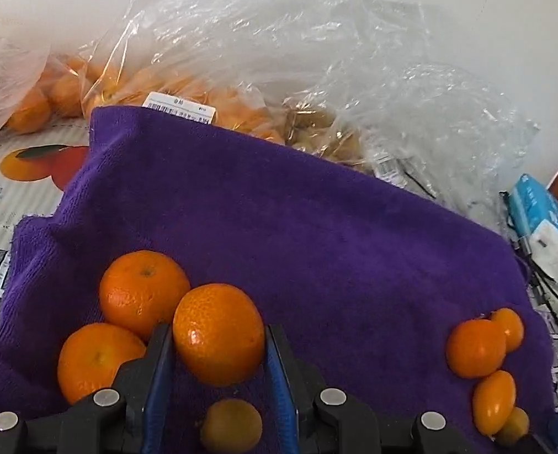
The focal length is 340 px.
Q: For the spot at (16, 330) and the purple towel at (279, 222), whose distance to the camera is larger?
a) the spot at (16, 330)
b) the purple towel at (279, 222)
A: b
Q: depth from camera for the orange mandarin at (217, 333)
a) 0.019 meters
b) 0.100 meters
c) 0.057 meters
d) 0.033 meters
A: b
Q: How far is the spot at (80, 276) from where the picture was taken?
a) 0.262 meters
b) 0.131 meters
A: b
